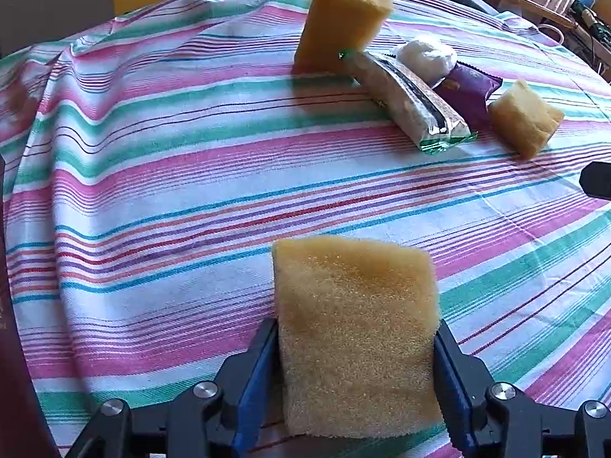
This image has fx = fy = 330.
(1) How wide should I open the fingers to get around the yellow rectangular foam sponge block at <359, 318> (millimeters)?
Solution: around 51 mm
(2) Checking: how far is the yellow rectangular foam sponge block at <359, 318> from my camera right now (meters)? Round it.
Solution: around 0.10 m
